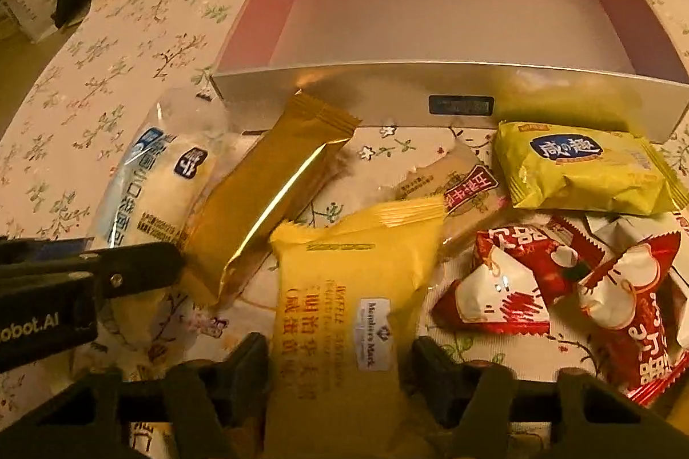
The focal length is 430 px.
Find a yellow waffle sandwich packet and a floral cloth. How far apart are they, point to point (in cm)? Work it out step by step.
Yellow waffle sandwich packet: at (353, 280), depth: about 13.4 cm
Floral cloth: at (147, 40), depth: about 33.4 cm
Offset in the image plane: about 27.4 cm
Depth offset = 33.4 - 13.4 = 20.0 cm
Straight-line distance = sqrt(offset in the image plane^2 + depth offset^2) = sqrt(27.4^2 + 20.0^2) = 33.9 cm
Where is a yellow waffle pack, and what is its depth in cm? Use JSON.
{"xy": [553, 167], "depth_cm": 15.5}
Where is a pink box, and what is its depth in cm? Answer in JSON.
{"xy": [401, 20], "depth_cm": 26.5}
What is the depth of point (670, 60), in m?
0.16
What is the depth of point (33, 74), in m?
1.10
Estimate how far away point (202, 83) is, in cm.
28.2
